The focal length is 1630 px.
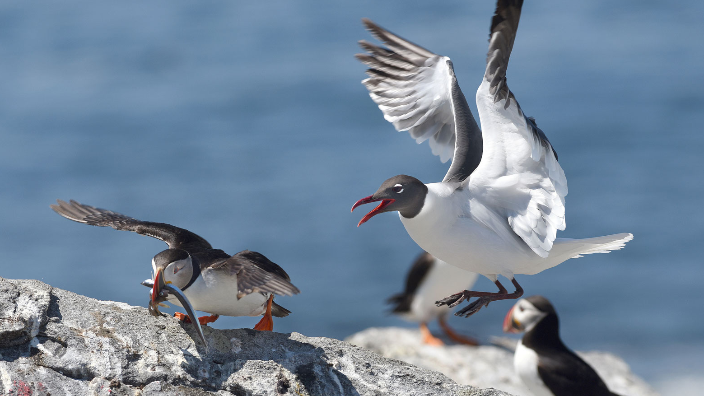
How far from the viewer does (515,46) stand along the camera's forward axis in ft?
171

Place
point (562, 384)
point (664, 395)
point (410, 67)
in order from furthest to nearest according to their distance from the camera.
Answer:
point (664, 395) > point (562, 384) > point (410, 67)

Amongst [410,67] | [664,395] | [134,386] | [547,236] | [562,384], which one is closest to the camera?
[134,386]

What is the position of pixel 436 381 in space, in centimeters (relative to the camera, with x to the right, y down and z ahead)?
(59, 127, 1128)

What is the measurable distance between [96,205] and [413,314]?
42.1 ft

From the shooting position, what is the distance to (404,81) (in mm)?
15757

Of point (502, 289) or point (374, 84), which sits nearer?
point (502, 289)

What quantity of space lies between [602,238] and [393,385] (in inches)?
118

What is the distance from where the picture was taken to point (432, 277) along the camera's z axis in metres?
26.7

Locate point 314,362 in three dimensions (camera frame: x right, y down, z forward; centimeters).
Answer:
(-26, 112, 1108)

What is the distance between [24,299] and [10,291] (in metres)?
0.11

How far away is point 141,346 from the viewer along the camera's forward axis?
10767 mm

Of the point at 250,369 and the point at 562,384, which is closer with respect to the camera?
the point at 250,369

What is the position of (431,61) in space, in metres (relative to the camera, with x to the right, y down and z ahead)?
(0.76, -1.30, 15.51)

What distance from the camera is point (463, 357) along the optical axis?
21705 mm

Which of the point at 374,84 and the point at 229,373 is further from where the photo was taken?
the point at 374,84

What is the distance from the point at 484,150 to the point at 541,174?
0.50 m

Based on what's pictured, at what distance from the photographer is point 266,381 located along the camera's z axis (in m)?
10.5

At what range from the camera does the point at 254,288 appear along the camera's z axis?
35.6ft

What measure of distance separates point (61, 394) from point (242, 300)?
2541mm

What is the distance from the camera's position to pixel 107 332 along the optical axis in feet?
35.8

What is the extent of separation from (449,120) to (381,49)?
97 centimetres

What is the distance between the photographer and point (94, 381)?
33.1ft
